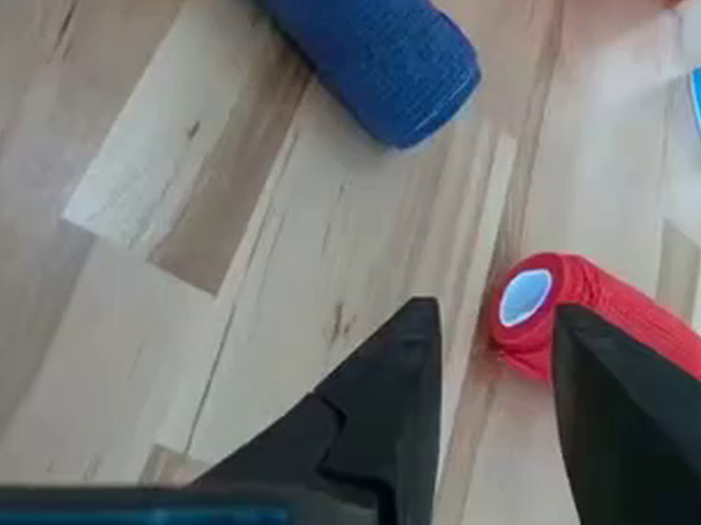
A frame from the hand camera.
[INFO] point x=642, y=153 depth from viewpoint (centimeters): 34
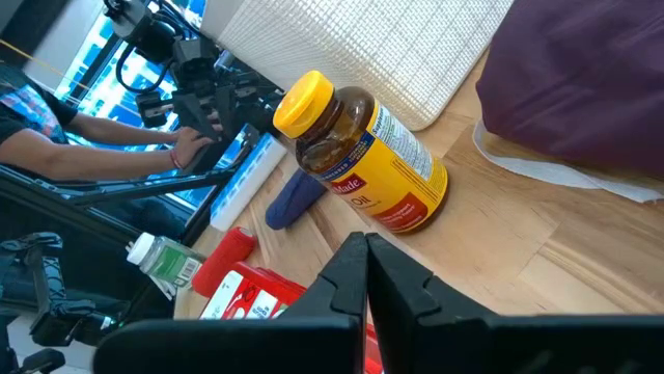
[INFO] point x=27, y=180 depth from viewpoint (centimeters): 60
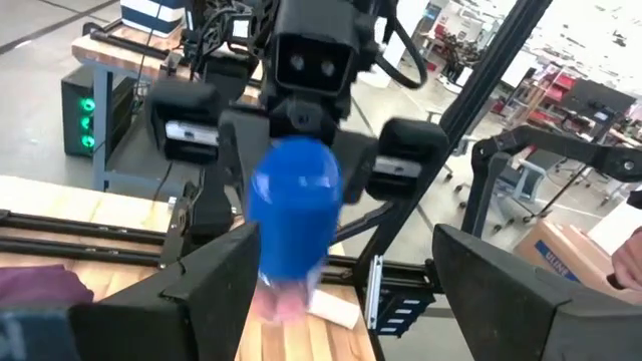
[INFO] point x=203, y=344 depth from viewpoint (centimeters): 7
